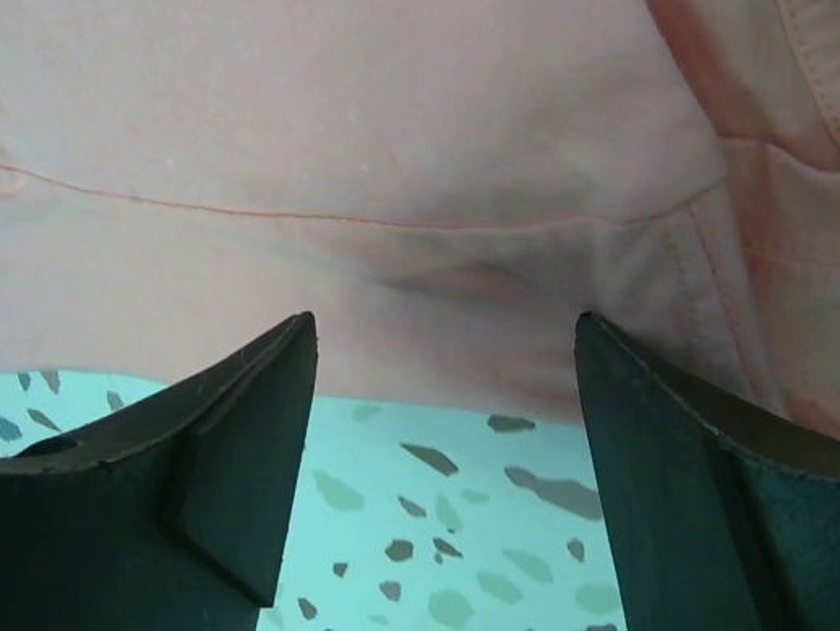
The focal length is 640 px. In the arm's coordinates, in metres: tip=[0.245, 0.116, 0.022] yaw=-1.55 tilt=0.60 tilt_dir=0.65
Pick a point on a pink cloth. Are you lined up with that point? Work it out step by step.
Pink cloth: pixel (450, 103)
Going straight down, the gripper lands at: (465, 303)
Offset right in the picture ≈ -0.002 m
Offset up in the picture ≈ 0.050 m
Picture right, in the arm's axes = (cos(yaw), sin(yaw)) = (cos(-1.55), sin(-1.55)) = (0.021, -1.000)
Picture up, in the arm's axes = (-sin(yaw), cos(yaw)) = (1.000, 0.021)
Move = offset right · picture right + offset up · picture up = -0.002 · (0.021, -1.000) + 0.050 · (1.000, 0.021) = (0.050, 0.003) m
Goal = tip + move = (0.245, 0.116) + (0.050, 0.003) = (0.295, 0.119) m
Distance to move = √(0.050² + 0.003²) = 0.050 m
Lined up (within 0.02 m)? 0.050 ≥ 0.02, so no
